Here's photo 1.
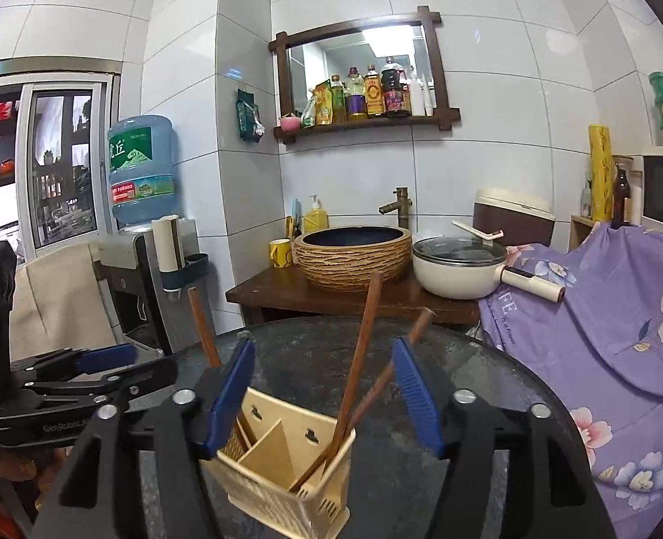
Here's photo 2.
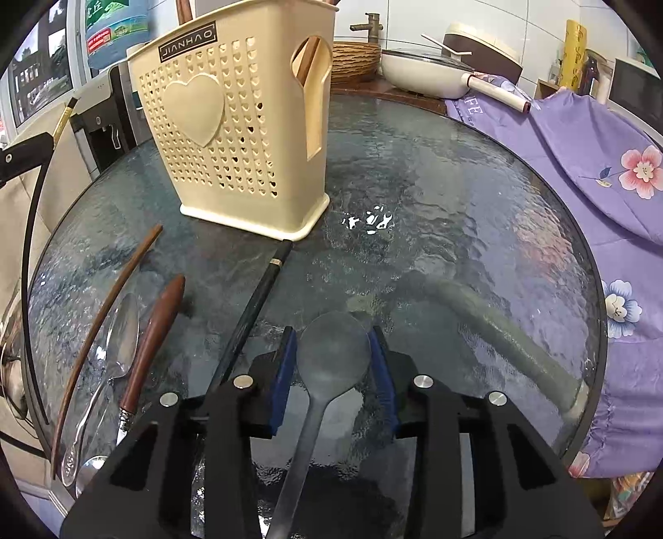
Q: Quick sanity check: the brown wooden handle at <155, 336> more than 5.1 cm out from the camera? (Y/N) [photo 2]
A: Y
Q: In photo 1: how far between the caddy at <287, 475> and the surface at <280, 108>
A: Looks like 128.9 cm.
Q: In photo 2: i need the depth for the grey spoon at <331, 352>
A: Close to 12.1 cm.
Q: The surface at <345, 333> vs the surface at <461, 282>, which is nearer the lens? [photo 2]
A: It's the surface at <345, 333>.
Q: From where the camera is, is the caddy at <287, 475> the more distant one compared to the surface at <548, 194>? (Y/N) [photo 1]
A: N
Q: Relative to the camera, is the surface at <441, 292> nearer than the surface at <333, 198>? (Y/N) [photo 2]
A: Y
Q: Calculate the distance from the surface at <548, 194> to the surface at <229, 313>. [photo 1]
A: About 136.1 cm.
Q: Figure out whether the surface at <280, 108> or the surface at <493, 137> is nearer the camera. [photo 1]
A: The surface at <493, 137>, I think.
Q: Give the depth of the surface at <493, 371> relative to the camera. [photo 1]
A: The camera is 42.0 cm from the surface at <493, 371>.
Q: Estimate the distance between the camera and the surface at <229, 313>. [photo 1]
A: Somewhere near 102.9 cm.
